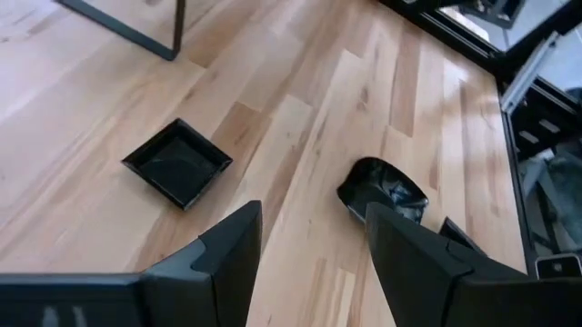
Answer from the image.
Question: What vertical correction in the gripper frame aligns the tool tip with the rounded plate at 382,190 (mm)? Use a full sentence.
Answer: The gripper's vertical error to the rounded plate at 382,190, expressed in its own frame, is 67 mm down.

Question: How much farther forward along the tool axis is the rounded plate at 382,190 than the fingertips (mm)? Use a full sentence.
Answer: Only counting the approach direction, the rounded plate at 382,190 is forward of the fingertip plane by 170 mm.

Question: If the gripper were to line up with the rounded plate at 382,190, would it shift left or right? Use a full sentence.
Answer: To grasp the rounded plate at 382,190, the jaws have to slide right.

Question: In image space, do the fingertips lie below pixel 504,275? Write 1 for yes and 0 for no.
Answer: 0.

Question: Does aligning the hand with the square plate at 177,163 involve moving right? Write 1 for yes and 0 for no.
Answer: 0

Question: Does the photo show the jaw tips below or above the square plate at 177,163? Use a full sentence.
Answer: In the photo, the jaw tips are below the square plate at 177,163.

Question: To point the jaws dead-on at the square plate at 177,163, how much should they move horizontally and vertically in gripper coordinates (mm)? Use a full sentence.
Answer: To center the square plate at 177,163 on the tool axis, the gripper moves 108 mm left and 28 mm down.

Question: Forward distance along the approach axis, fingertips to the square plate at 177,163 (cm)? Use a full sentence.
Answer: Measured along the approach axis, the fingertips are short of the square plate at 177,163 by 14 cm.

